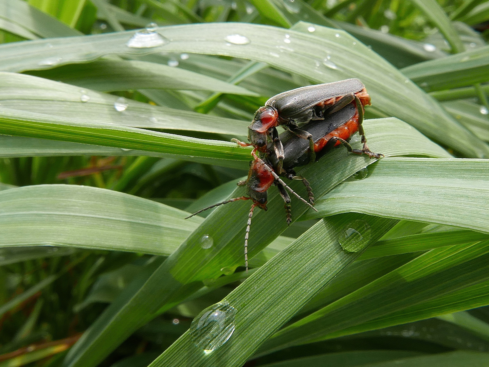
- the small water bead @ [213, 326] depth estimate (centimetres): 4
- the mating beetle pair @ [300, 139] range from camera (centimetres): 5
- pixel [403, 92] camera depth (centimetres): 5
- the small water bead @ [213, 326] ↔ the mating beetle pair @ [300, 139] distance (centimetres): 2
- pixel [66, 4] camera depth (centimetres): 7
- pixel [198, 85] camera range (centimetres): 5
